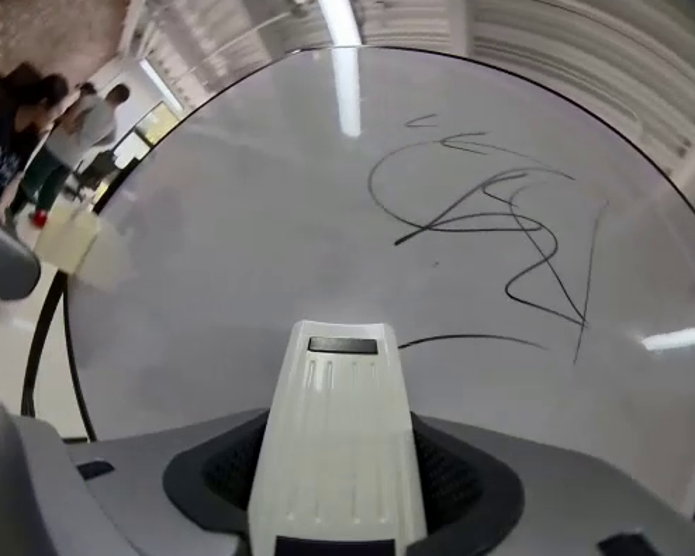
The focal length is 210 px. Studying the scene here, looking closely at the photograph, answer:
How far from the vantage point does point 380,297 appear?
129 mm

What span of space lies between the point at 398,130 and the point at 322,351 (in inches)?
8.96

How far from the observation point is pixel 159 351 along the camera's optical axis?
0.446 feet

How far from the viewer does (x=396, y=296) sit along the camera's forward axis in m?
0.13

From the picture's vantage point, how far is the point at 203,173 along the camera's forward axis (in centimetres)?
22.9

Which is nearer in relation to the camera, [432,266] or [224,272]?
[432,266]

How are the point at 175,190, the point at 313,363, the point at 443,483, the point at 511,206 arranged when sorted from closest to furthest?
the point at 443,483 → the point at 313,363 → the point at 511,206 → the point at 175,190

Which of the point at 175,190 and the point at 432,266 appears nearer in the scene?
the point at 432,266

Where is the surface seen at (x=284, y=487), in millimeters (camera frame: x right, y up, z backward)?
(-21, -70, -50)

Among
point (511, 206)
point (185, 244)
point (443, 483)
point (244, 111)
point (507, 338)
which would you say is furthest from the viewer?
point (244, 111)

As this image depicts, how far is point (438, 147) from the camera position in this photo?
0.18 meters

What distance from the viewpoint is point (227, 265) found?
0.16m

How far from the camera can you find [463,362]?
0.11 m

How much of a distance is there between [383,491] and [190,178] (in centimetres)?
35.3

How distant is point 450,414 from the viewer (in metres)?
0.10

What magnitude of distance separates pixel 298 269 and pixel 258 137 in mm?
217

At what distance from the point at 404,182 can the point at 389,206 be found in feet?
0.10

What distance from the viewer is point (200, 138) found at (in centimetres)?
29.0

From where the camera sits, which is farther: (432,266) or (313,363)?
(432,266)

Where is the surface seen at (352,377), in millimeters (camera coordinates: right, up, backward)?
(2, -41, -81)

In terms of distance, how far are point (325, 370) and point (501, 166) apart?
223mm

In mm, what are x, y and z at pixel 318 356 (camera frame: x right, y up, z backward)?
(-13, -34, -88)

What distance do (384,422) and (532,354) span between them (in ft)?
0.34
